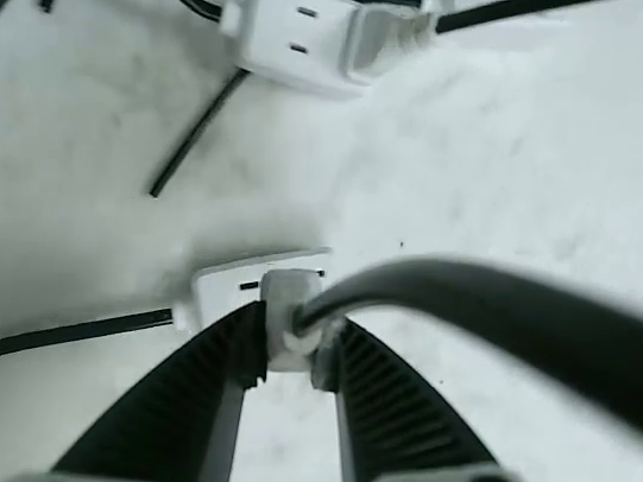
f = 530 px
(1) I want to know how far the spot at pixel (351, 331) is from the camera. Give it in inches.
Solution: 5.0 inches.
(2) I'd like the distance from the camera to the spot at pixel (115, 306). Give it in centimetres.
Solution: 18.4 centimetres.
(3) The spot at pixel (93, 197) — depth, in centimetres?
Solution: 18.6 centimetres.
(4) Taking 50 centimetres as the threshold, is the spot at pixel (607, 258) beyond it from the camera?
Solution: No.
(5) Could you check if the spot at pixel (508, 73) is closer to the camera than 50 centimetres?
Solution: Yes.
